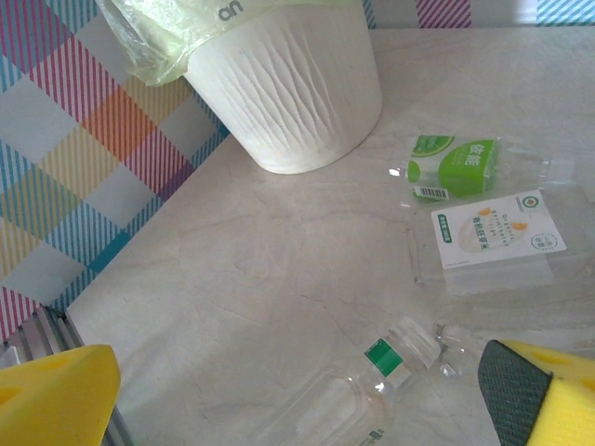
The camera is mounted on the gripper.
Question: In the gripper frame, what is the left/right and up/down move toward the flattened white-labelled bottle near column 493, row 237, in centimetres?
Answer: right by 15.9 and down by 6.6

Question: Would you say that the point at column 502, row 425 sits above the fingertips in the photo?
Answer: no

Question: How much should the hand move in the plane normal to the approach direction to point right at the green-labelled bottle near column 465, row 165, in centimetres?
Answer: right by 15.8 and down by 2.8

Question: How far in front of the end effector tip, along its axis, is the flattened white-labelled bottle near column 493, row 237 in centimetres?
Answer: 19.1

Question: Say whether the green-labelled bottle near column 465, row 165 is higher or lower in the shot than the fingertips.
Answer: higher

